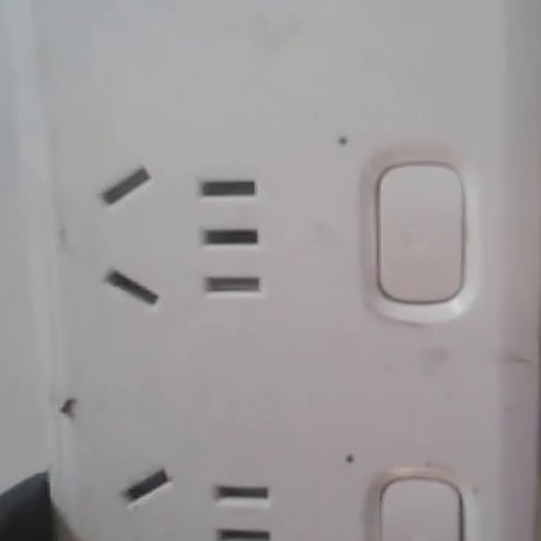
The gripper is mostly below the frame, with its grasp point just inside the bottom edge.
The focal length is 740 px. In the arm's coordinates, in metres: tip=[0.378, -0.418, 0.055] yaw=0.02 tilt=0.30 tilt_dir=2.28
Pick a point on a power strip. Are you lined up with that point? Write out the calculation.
Power strip: pixel (282, 379)
Where the gripper would land: (364, 526)
Gap right in the picture ≈ -0.006 m
Gap up in the picture ≈ 0.028 m
Picture right, in the arm's axes = (cos(yaw), sin(yaw)) = (cos(0.02), sin(0.02)) = (1.000, 0.020)
Picture up, in the arm's axes = (-sin(yaw), cos(yaw)) = (-0.020, 1.000)
Move = gap right × picture right + gap up × picture up = -0.006 × (1.000, 0.020) + 0.028 × (-0.020, 1.000) = (-0.007, 0.028) m
Goal = tip + move = (0.378, -0.418) + (-0.007, 0.028) = (0.371, -0.390) m
Distance to move = √((-0.007)² + 0.028²) = 0.029 m
Lined up (within 0.02 m)? 0.029 ≥ 0.02, so no
